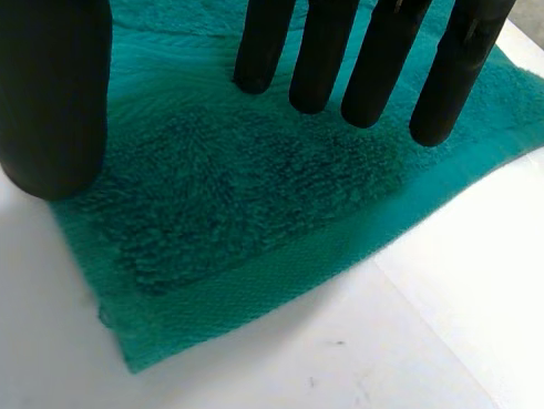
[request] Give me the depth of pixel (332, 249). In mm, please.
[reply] 138 mm
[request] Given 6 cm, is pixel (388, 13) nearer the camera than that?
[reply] no
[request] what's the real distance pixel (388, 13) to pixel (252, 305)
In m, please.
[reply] 0.100 m
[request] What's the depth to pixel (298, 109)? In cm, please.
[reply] 16.6 cm
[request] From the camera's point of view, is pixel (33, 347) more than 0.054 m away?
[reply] yes
